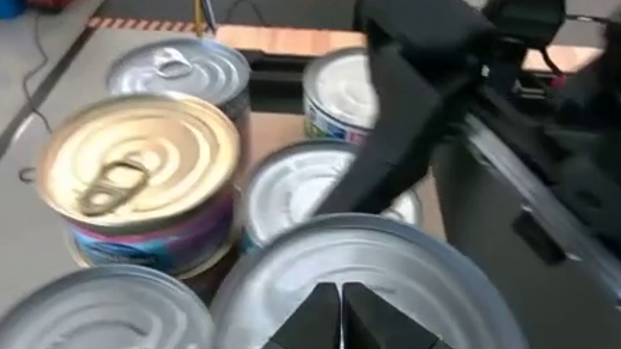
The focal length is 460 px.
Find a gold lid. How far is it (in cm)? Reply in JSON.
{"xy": [141, 155], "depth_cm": 20.1}
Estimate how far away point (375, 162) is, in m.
0.149
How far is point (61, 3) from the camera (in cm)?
236.9
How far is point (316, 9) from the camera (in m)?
2.420
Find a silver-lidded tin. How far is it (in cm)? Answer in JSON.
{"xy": [338, 89], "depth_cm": 27.2}
